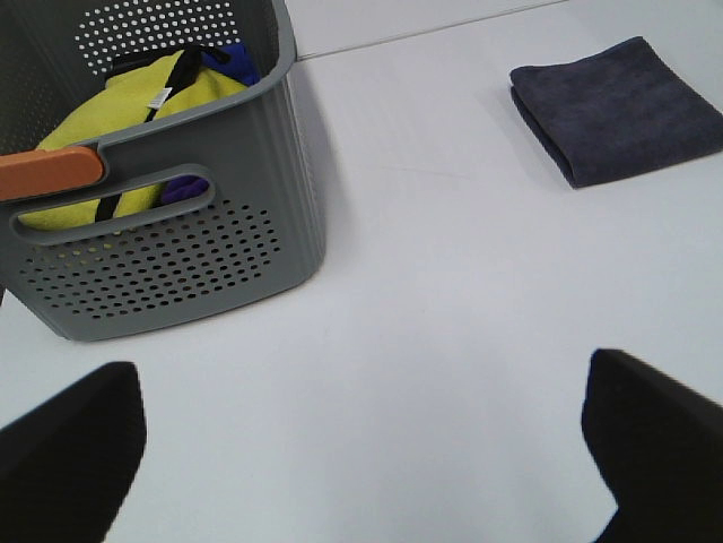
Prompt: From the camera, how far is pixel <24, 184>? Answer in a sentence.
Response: Relative to the camera, pixel <24, 184> sits at a depth of 29.5 centimeters.

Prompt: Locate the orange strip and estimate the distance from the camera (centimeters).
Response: <45, 172>, 29.2 centimeters

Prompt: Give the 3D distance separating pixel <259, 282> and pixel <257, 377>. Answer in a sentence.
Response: The direct distance between pixel <259, 282> and pixel <257, 377> works out to 7.0 centimeters.

